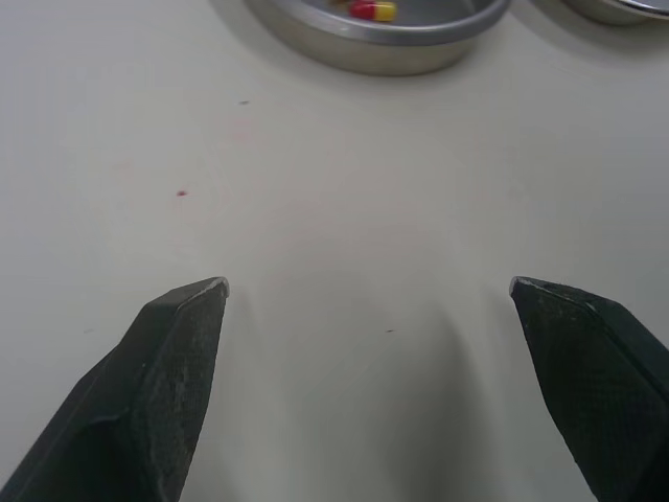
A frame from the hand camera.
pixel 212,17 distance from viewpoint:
157 mm
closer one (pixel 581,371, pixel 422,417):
pixel 581,371
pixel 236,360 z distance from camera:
102 mm
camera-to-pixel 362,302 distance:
112 mm
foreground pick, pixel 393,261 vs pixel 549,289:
pixel 549,289
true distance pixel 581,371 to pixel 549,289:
20 mm
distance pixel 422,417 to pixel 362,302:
32 mm
